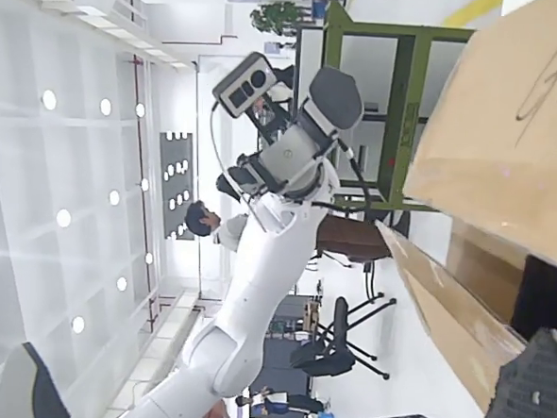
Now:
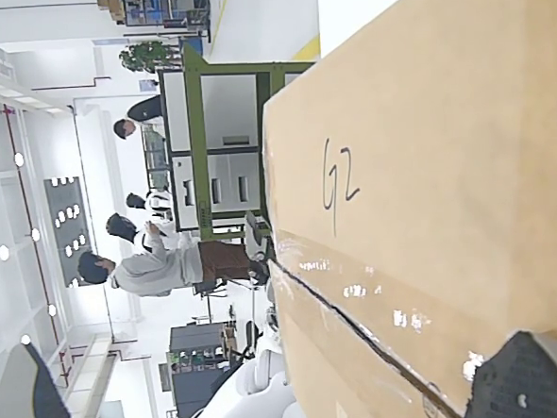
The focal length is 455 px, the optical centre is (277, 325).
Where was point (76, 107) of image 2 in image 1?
[200, 63]
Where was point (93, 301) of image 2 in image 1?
[187, 256]
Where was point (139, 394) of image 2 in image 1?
hidden
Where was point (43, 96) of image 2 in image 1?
[171, 50]
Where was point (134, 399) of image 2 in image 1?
hidden
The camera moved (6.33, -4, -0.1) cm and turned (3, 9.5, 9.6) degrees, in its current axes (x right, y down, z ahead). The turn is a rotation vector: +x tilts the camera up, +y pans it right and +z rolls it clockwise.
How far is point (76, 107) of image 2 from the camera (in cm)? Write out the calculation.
In image 1: (200, 63)
Lens distortion: too large to triangulate
Depth by eye ≈ 566.6 cm
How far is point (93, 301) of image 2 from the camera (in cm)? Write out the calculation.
In image 1: (187, 256)
Lens distortion: small
With the camera's turn undone = (187, 256) rotated by (-3, -9.5, -9.6) degrees = (97, 300)
Shift in x = 97 - 93 = 4 px, too small to triangulate
Depth by eye ≈ 601.8 cm
